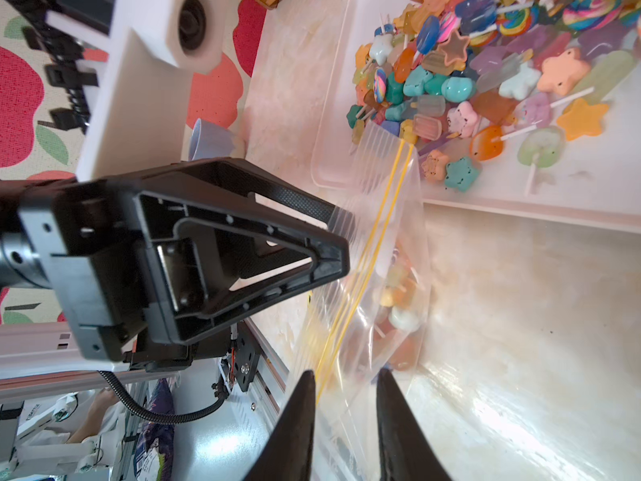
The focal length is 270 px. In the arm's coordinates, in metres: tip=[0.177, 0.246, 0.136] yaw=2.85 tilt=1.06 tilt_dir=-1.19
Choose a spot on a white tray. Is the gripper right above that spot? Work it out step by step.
White tray: pixel (635, 179)
Spot straight below the gripper: (486, 356)
Error right in the image ~ 0.085 m
Error up in the image ~ 0.085 m
Image right, in the arm's axes = (cos(yaw), sin(yaw)) = (cos(2.85), sin(2.85)) = (-0.958, 0.287)
Image up, in the arm's axes = (-sin(yaw), cos(yaw)) = (-0.287, -0.958)
Move = error right * image right + error up * image up = 0.085 * (-0.958, 0.287) + 0.085 * (-0.287, -0.958) = (-0.106, -0.057) m
Target = tip + move = (0.177, 0.246) + (-0.106, -0.057) = (0.071, 0.189) m
Length of the move = sqrt((-0.106)**2 + (-0.057)**2) = 0.120 m
Lined up (within 0.02 m)? 0.120 >= 0.02, so no
